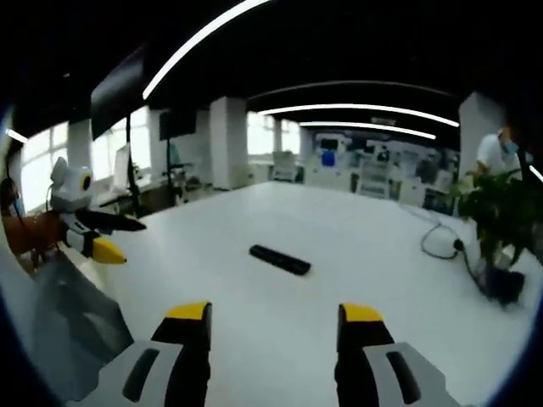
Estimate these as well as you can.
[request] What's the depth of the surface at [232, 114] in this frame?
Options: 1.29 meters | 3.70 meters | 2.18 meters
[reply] 3.70 meters
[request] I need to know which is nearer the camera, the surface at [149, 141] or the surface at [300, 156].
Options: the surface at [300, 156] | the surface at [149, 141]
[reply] the surface at [149, 141]
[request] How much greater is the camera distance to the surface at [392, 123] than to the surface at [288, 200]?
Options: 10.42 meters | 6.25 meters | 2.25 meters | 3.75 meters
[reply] 2.25 meters
